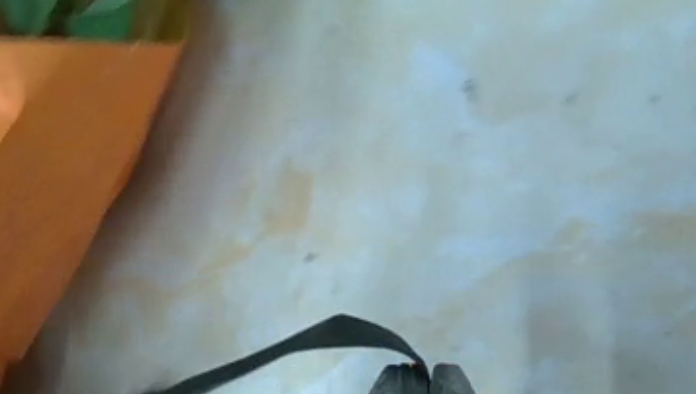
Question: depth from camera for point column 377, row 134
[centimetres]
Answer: The camera is 22.1 cm from point column 377, row 134.

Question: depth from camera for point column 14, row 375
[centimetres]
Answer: The camera is 27.2 cm from point column 14, row 375.

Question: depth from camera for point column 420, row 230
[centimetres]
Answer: The camera is 21.1 cm from point column 420, row 230.

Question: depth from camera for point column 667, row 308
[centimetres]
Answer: The camera is 17.9 cm from point column 667, row 308.

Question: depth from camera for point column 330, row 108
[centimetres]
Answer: The camera is 22.9 cm from point column 330, row 108.

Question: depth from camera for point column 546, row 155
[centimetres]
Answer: The camera is 19.8 cm from point column 546, row 155.

